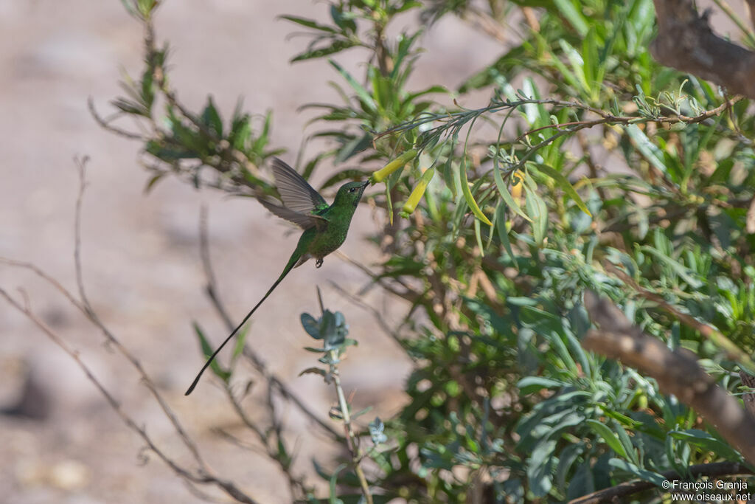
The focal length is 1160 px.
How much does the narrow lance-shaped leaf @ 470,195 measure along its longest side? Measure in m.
0.048 metres.
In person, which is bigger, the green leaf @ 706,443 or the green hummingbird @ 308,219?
The green hummingbird.
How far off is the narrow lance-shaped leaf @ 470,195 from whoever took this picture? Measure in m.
0.791 metres.
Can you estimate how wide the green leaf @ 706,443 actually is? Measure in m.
0.014 metres.
